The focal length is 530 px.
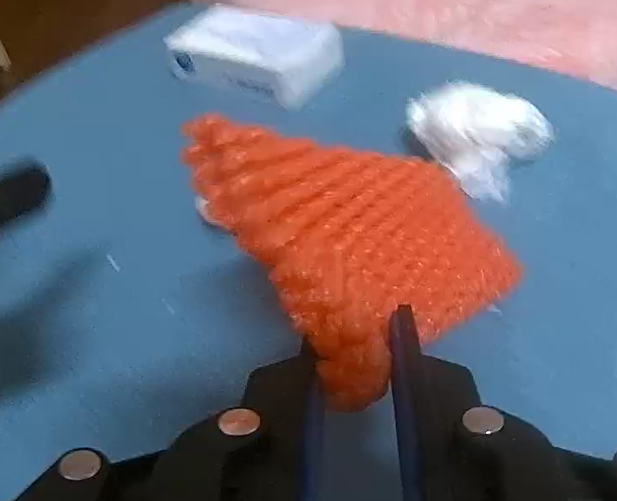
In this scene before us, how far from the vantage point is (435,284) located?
0.136 m

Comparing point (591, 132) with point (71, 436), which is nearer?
point (71, 436)

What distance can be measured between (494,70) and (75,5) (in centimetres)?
260.2

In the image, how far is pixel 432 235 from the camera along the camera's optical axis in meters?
0.149

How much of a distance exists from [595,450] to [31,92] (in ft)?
1.425

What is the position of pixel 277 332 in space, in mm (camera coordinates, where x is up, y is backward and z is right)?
(-30, -191, -12)

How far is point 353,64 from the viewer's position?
324 mm

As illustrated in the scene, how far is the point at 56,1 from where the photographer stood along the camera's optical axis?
2369 millimetres

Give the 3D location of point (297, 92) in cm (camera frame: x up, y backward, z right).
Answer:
(9.0, -29.0, -0.7)

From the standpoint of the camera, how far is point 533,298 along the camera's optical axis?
18.5 centimetres

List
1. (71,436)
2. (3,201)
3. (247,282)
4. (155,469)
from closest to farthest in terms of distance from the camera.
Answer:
1. (155,469)
2. (3,201)
3. (71,436)
4. (247,282)

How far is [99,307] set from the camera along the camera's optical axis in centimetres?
20.8

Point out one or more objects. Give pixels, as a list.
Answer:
- blurred orange mesh (350, 238)

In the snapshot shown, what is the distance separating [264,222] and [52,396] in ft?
0.414

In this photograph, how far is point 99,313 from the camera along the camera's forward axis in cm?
20.6

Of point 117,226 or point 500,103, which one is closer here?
point 500,103

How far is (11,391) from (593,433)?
21.4 cm

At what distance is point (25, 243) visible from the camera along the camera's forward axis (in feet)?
0.795
